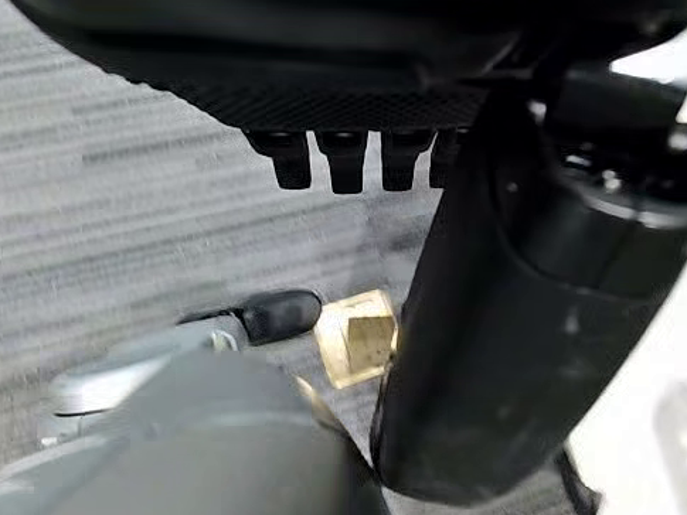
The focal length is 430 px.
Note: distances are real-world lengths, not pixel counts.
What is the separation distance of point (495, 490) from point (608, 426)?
0.785 ft

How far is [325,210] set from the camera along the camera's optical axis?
2.120 feet

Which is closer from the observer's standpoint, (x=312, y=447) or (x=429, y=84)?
(x=429, y=84)

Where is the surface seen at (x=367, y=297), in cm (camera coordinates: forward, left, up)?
(63.0, -3.7, -5.9)

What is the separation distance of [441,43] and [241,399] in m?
0.134

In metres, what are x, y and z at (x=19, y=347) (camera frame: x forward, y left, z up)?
(0.585, 0.412, -0.115)

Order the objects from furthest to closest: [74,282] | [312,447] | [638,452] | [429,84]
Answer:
[74,282] → [638,452] → [312,447] → [429,84]

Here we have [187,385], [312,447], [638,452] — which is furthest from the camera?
[638,452]

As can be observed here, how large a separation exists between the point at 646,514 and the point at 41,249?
0.704m

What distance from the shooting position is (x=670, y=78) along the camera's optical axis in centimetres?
4.3

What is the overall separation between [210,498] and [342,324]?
51.1cm

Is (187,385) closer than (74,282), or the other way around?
(187,385)

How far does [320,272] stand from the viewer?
2.070ft

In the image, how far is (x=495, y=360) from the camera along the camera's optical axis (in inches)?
2.22

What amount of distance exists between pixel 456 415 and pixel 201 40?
6.2 centimetres

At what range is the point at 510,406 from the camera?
6.0 centimetres

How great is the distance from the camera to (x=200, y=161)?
2.104 ft

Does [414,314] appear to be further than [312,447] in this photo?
No

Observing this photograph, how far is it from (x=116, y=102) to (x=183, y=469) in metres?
0.657

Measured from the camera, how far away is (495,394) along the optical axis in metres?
0.060

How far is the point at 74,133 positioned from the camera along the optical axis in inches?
24.94

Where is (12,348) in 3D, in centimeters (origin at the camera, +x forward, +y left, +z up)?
(58.5, 42.0, -11.6)

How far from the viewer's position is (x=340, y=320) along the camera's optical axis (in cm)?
62.2
